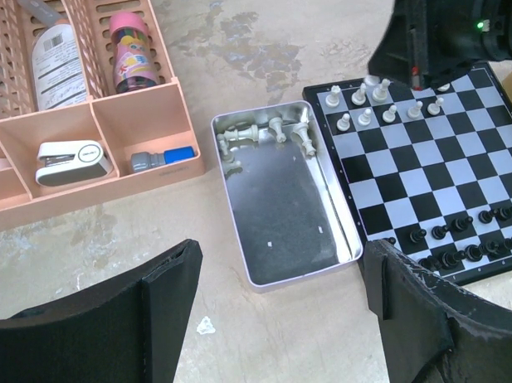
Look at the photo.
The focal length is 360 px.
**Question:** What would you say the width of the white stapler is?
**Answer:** about 4 centimeters

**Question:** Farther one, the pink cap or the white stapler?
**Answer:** the pink cap

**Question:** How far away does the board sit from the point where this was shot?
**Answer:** about 43 centimeters

